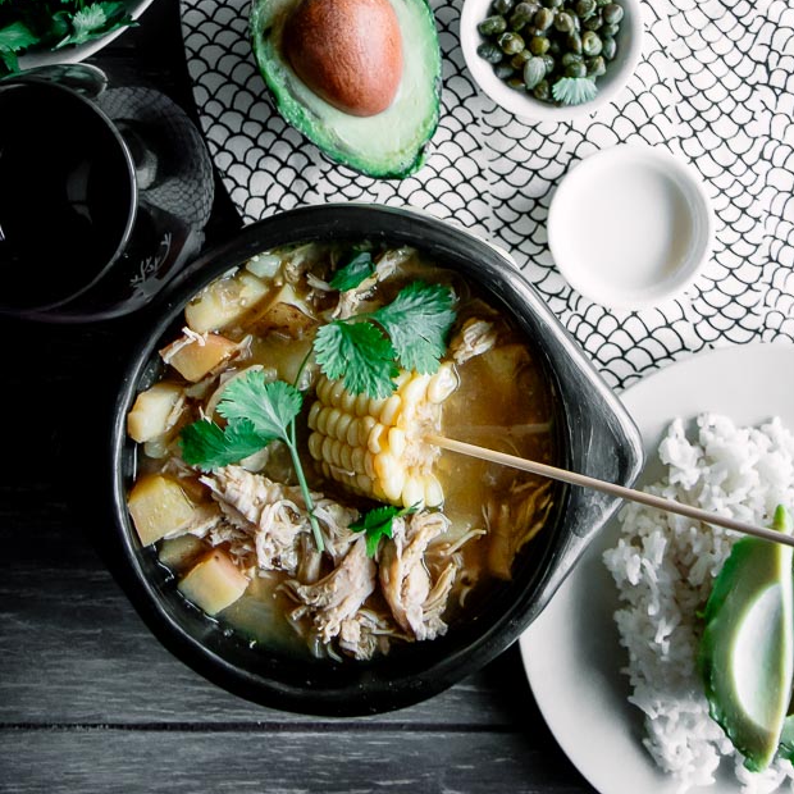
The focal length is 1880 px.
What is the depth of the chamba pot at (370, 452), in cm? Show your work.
Edge pixels: (153, 613), (541, 301)
Actual span ≈ 16.2 cm
Span in the image = sqrt((541 - 153)^2 + (613 - 301)^2) = 498 px
Depth = focal length * actual span / span in the image = 1880 * 16.2 / 498 = 61.2 cm
